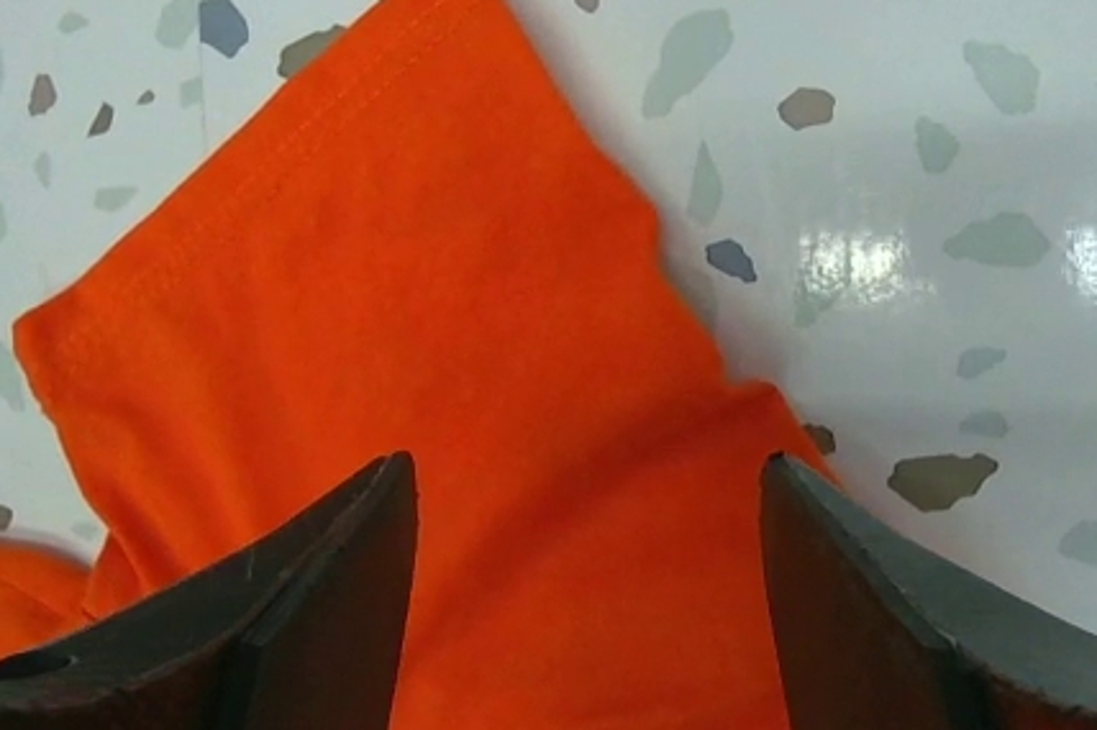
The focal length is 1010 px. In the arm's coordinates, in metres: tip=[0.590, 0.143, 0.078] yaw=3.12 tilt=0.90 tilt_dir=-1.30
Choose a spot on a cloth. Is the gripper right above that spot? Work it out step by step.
Cloth: pixel (411, 262)
Where the gripper would land: (683, 443)
Gap right in the image ≈ -0.060 m
Gap up in the image ≈ 0.038 m
Image right, in the arm's axes = (cos(yaw), sin(yaw)) = (cos(3.12), sin(3.12)) = (-1.000, 0.022)
Image up, in the arm's axes = (-sin(yaw), cos(yaw)) = (-0.022, -1.000)
Move = gap right × image right + gap up × image up = -0.060 × (-1.000, 0.022) + 0.038 × (-0.022, -1.000) = (0.059, -0.039) m
Goal = tip + move = (0.590, 0.143) + (0.059, -0.039) = (0.649, 0.104) m
Distance to move = √(0.059² + (-0.039)²) = 0.071 m
Lined up (within 0.02 m)? 0.071 ≥ 0.02, so no
